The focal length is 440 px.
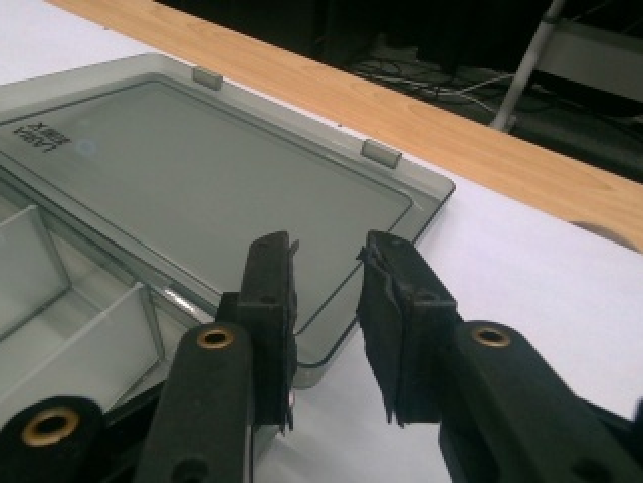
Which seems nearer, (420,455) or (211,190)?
(420,455)

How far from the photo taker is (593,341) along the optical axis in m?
0.176

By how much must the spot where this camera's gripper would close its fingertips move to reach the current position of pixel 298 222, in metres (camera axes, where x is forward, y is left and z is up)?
(0.080, 0.011, 0.015)

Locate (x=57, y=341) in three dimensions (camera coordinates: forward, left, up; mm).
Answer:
(143, 91, -34)

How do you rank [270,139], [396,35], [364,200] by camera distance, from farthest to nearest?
[396,35] > [270,139] > [364,200]

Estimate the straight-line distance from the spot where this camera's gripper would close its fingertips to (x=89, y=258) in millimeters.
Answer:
71

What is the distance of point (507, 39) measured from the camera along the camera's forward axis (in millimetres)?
1746

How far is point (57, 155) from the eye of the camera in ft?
0.620

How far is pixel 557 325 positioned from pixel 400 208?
0.080 metres

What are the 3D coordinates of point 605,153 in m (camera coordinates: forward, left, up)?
(1.541, -0.959, 0.296)

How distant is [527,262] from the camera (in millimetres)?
200

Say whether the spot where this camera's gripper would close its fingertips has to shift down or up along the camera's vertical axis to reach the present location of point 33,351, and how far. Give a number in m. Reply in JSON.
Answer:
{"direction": "down", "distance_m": 0.030}

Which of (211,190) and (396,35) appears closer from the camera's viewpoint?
(211,190)

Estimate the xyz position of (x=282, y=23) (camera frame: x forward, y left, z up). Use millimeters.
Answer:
(1334, 122, 671)

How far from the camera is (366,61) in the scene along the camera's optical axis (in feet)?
5.942

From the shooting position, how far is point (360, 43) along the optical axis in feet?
5.585

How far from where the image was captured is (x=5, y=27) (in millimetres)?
297

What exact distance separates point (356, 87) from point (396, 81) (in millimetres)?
1507

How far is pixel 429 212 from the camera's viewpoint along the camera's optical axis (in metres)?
0.210

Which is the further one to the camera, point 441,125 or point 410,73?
point 410,73

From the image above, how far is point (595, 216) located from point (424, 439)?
7.39 inches

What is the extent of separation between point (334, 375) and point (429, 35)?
1.949m

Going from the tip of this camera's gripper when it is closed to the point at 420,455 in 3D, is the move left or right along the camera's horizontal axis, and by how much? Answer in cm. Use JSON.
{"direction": "right", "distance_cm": 3.0}

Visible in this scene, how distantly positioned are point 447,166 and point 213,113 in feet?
0.474

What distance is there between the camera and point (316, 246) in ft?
0.603

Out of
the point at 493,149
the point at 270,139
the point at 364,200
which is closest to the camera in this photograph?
the point at 364,200

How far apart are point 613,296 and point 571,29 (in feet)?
4.542
